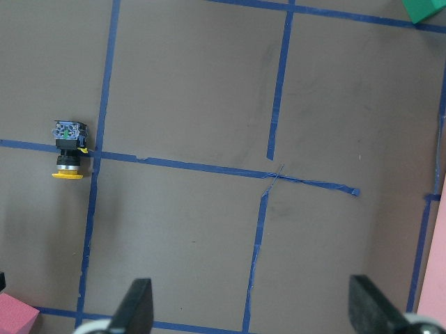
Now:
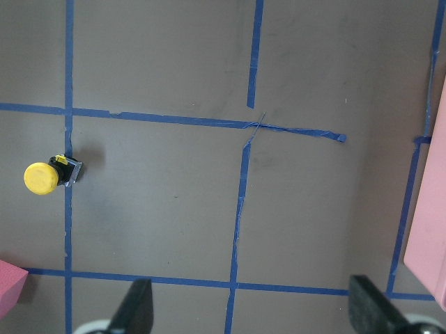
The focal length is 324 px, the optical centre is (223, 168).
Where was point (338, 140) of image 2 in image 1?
[352, 193]
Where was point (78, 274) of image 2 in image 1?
[89, 316]
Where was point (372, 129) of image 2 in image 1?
[384, 185]
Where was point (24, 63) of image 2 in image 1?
[61, 108]
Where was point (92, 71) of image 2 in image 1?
[124, 118]
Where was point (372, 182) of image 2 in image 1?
[385, 236]
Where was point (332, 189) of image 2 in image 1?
[346, 241]
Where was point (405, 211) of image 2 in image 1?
[417, 266]
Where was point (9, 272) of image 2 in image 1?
[21, 311]
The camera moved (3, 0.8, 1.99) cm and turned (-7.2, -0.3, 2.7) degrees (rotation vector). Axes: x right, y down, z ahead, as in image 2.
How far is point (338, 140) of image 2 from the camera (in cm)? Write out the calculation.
In image 1: (352, 193)
Lens distortion: small
With the camera's turn undone = (352, 193) rotated by (7.2, 0.3, -2.7) degrees = (354, 146)
Parallax in x = 354 − 338 = 16 px
Pixels from centre = 354 − 223 = 131 px
Depth = (focal length × move right − pixels from centre × move ahead) ÷ parallax = (324 × 3 − 131 × 1.99) ÷ 16 = (972 − 260.69) ÷ 16 = 711.31 ÷ 16 = 44.5 cm
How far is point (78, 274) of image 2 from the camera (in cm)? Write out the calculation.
In image 1: (89, 316)
Lens distortion: small
With the camera's turn undone = (89, 316) rotated by (7.2, 0.3, -2.7) degrees = (103, 275)
Parallax in x = 103 − 78 = 25 px
Pixels from centre = 103 − 223 = -120 px
Depth = (focal length × move right − pixels from centre × move ahead) ÷ parallax = (324 × 3 − (-120) × 1.99) ÷ 25 = (972 − (-238.8)) ÷ 25 = 1210.8 ÷ 25 = 48.4 cm
